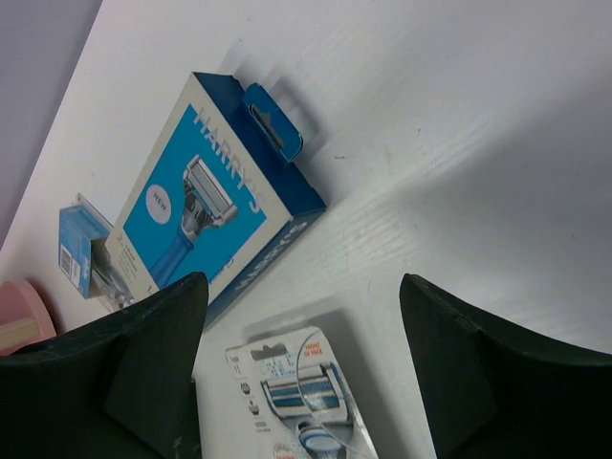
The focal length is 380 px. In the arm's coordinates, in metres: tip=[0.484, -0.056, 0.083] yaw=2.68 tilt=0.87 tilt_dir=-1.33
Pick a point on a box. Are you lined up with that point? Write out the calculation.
Box: at (220, 203)
Spot straight below the gripper: (382, 236)
Error right in the image: about -0.091 m
Error up in the image: about 0.013 m
Image right, in the arm's axes = (cos(yaw), sin(yaw)) = (cos(2.68), sin(2.68)) = (-0.895, 0.445)
Image up, in the arm's axes = (-sin(yaw), cos(yaw)) = (-0.445, -0.895)
Move = error right * image right + error up * image up = -0.091 * (-0.895, 0.445) + 0.013 * (-0.445, -0.895) = (0.076, -0.052) m
New position = tip + move = (0.484, -0.056) + (0.076, -0.052) = (0.560, -0.108) m
Distance to move = sqrt(0.076^2 + (-0.052)^2) = 0.092 m
Lined up (within 0.02 m)? 0.092 >= 0.02, so no
